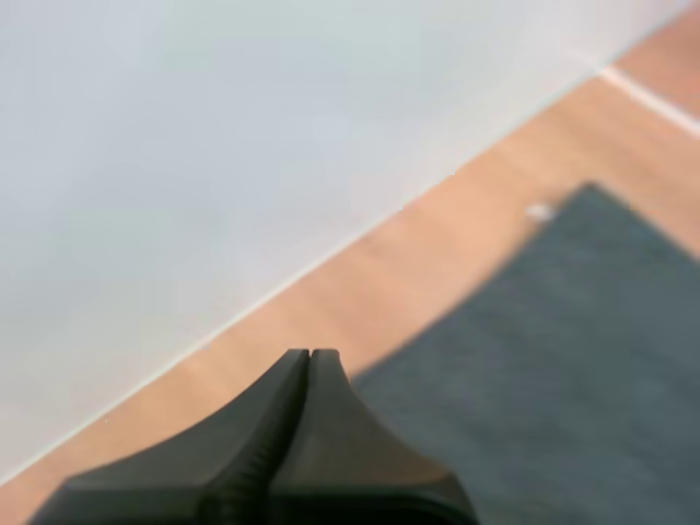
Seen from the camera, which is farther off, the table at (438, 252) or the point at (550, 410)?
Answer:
The table at (438, 252)
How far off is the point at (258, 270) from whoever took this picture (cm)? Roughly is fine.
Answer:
Approx. 22 cm
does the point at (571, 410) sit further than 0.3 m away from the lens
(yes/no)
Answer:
No
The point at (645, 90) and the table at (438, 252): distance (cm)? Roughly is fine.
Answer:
Approx. 21 cm
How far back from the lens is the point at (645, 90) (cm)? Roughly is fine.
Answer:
Approx. 31 cm
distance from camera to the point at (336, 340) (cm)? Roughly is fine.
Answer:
Approx. 23 cm
